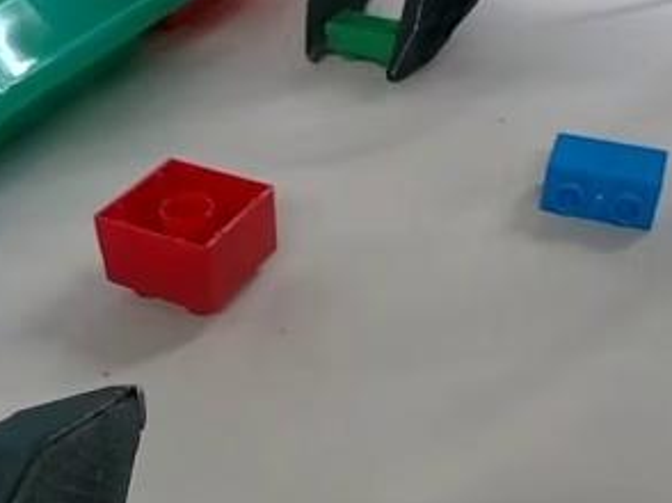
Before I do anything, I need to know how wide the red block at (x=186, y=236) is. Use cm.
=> 4.0 cm
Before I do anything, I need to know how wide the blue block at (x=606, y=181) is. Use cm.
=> 2.9 cm
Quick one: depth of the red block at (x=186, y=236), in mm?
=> 210 mm
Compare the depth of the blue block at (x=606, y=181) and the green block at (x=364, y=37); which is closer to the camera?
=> The blue block
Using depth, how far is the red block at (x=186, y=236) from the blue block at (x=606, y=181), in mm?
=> 111 mm
